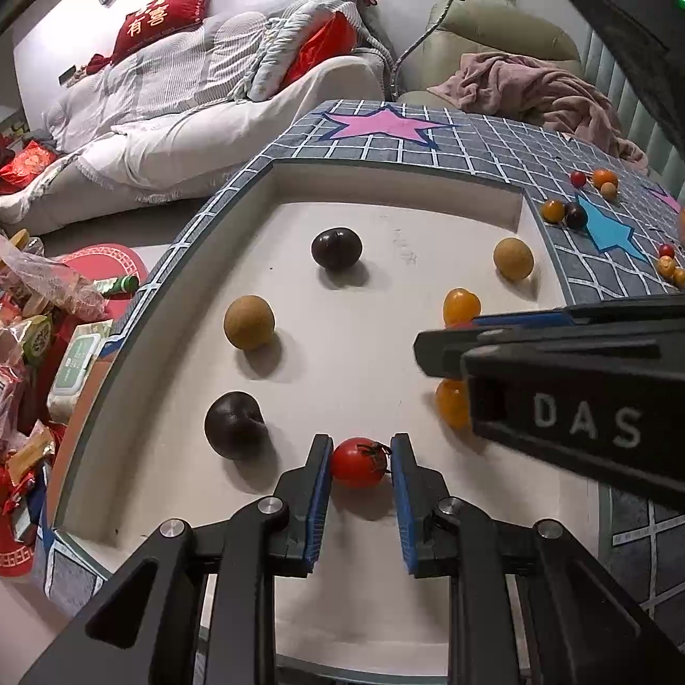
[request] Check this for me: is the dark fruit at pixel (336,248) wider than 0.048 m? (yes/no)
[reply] no
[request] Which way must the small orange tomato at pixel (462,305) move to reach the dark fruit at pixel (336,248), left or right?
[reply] left
